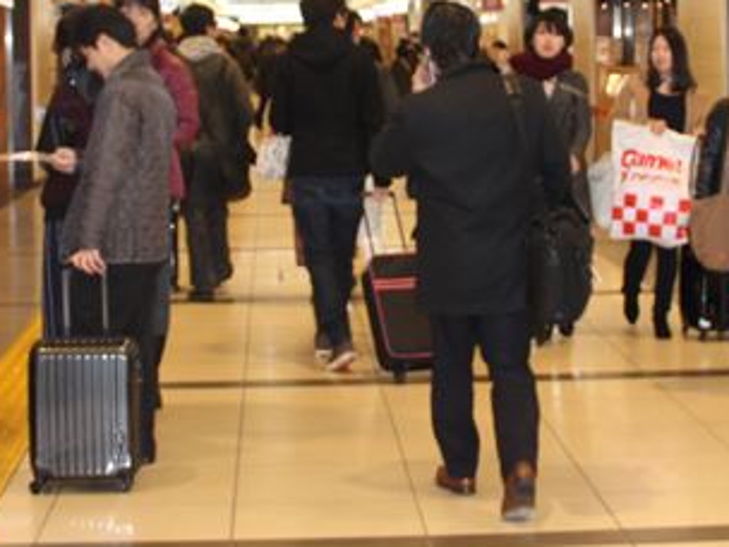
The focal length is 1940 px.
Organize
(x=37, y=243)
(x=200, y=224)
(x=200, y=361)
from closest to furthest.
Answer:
(x=200, y=361) < (x=200, y=224) < (x=37, y=243)

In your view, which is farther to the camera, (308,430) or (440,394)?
(308,430)

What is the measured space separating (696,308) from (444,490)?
378cm

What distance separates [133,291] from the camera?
676 centimetres

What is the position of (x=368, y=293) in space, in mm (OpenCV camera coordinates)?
(13, 89, 8621)

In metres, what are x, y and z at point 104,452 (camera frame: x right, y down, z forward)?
(-0.88, 0.61, 6.59)

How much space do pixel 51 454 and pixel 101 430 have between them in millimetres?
190

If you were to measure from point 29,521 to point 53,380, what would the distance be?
1.89 feet

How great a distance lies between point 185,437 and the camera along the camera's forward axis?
7.59 metres

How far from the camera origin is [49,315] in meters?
7.86

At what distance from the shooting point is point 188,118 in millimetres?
7870

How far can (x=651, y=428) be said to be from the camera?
7.72m

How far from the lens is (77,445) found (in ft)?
21.6

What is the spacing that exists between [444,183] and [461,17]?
574 millimetres

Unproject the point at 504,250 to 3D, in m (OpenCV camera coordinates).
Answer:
(0.43, -0.07, 6.02)

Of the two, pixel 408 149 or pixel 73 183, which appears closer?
pixel 408 149

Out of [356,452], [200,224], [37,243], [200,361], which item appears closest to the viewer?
[356,452]

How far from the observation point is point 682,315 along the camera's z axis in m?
10.2

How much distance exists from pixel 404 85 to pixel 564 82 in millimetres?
6799

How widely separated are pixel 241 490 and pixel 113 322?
735 mm

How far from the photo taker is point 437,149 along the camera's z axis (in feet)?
19.8

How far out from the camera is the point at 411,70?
19.5m

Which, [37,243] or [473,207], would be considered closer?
[473,207]
